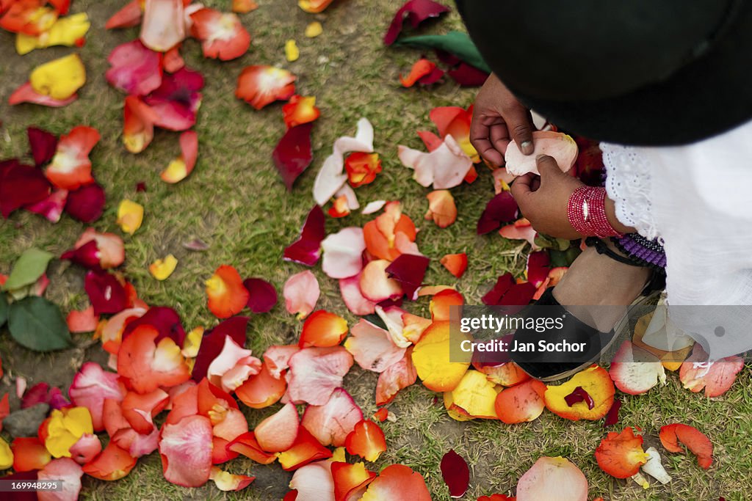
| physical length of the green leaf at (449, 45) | 3.9 in |
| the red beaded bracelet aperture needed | 1.8 in |
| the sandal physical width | 3.2 in |
